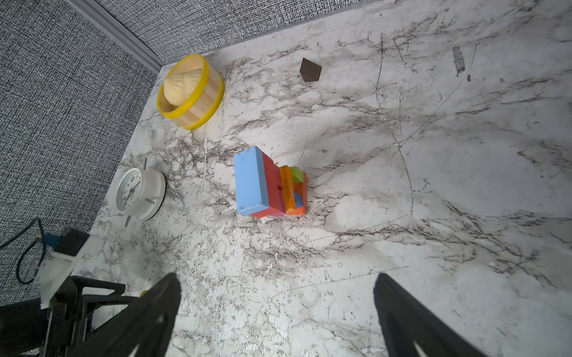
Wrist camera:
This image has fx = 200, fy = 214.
After mirroring the image left-to-right, which would appear higher, the dark brown cube at (310, 70) or the blue block at (253, 201)?
Answer: the dark brown cube
Suppose you list the objects from nearest to farthest relative to the camera. Is the blue block at (253, 201) listed later than the dark brown cube at (310, 70)?
Answer: no
If the blue block at (253, 201) and the dark brown cube at (310, 70) were towed in a line straight toward the camera, would the dark brown cube at (310, 70) be in front?
Answer: no
